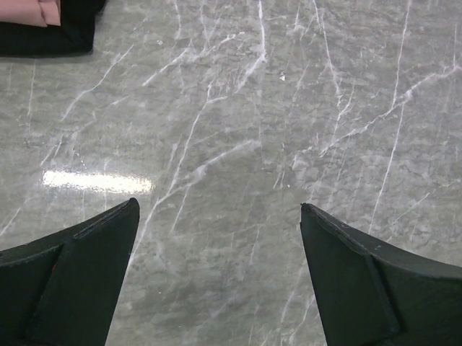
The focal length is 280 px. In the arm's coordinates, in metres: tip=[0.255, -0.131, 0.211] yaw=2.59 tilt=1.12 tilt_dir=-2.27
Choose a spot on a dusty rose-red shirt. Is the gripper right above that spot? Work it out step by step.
Dusty rose-red shirt: pixel (27, 12)
Spot straight below the gripper: (176, 223)
Error right in the picture ≈ -0.166 m
Error up in the picture ≈ 0.202 m
Picture right, in the arm's axes = (cos(yaw), sin(yaw)) = (cos(2.59), sin(2.59)) = (-0.852, 0.524)
Picture up, in the arm's axes = (-sin(yaw), cos(yaw)) = (-0.524, -0.852)
Move = error right × picture right + error up × picture up = -0.166 × (-0.852, 0.524) + 0.202 × (-0.524, -0.852) = (0.036, -0.259) m
Goal = tip + move = (0.255, -0.131) + (0.036, -0.259) = (0.291, -0.390) m
Length of the move = √(0.036² + (-0.259)²) = 0.261 m
Lined up (within 0.02 m)? 0.261 ≥ 0.02, so no
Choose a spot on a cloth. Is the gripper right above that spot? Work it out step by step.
Cloth: pixel (71, 39)
Spot straight below the gripper: (176, 223)
Error right in the picture ≈ -0.132 m
Error up in the picture ≈ 0.199 m
Picture right, in the arm's axes = (cos(yaw), sin(yaw)) = (cos(2.59), sin(2.59)) = (-0.852, 0.524)
Picture up, in the arm's axes = (-sin(yaw), cos(yaw)) = (-0.524, -0.852)
Move = error right × picture right + error up × picture up = -0.132 × (-0.852, 0.524) + 0.199 × (-0.524, -0.852) = (0.008, -0.239) m
Goal = tip + move = (0.255, -0.131) + (0.008, -0.239) = (0.263, -0.370) m
Length of the move = √(0.008² + (-0.239)²) = 0.239 m
Lined up (within 0.02 m)? 0.239 ≥ 0.02, so no
